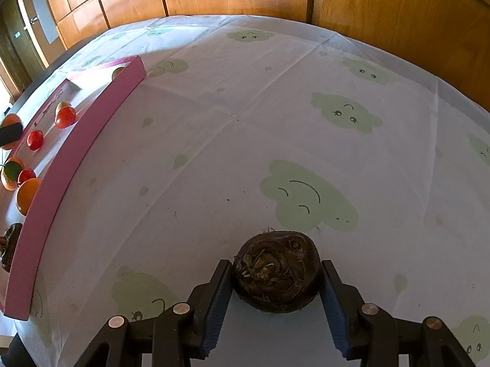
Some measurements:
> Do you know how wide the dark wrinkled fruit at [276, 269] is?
For the dark wrinkled fruit at [276, 269], the width is 1.7 in.
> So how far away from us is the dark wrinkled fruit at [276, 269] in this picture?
The estimated depth of the dark wrinkled fruit at [276, 269] from the camera is 4.0 in.
